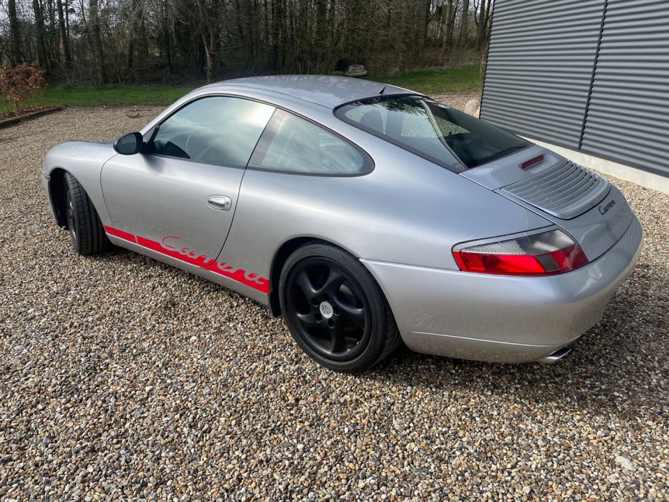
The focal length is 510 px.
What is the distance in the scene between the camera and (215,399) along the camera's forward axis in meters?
2.49

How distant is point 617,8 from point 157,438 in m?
7.15

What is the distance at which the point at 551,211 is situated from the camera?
2209mm

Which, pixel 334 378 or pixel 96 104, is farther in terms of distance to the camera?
pixel 96 104

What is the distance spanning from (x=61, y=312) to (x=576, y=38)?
23.5 feet

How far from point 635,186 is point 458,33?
23311 millimetres

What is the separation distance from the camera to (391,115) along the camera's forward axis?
282 centimetres

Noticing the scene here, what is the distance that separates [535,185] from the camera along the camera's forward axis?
2.41 meters

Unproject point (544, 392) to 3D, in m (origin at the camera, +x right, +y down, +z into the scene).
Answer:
(1.03, 0.69, 2.50)

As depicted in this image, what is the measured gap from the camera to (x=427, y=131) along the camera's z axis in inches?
107

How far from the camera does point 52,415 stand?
7.86ft

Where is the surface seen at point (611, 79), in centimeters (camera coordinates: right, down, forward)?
(356, -220, 652)

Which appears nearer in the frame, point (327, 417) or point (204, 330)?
point (327, 417)

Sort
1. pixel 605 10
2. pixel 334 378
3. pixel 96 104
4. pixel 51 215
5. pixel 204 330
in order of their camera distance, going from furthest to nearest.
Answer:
1. pixel 96 104
2. pixel 605 10
3. pixel 51 215
4. pixel 204 330
5. pixel 334 378

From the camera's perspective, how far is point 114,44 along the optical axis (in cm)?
1925

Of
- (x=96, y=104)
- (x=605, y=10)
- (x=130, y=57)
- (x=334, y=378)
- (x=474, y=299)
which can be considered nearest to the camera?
(x=474, y=299)

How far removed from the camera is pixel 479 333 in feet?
7.16

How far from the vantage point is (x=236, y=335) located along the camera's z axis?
3039mm

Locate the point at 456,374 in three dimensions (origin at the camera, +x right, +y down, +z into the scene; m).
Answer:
(0.64, 0.64, 2.65)

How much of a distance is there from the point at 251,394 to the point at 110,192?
188cm

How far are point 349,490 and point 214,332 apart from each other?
1.41 m

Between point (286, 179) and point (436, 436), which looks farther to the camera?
point (286, 179)

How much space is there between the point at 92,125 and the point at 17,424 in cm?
1086
